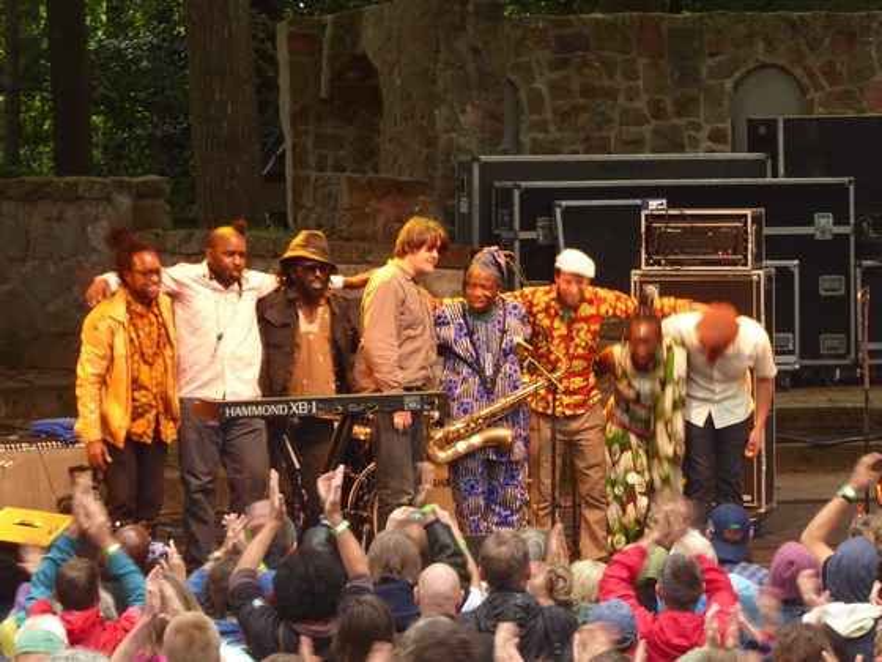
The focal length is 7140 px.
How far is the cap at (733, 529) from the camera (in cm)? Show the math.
Edges: (730, 503), (730, 562)
True span ~ 24.3 cm
Span in pixels = 562 - 503 = 59 px
Distance from the camera = focal length * true span / span in pixels = 7140 * 24.3 / 59 = 2940.7 cm
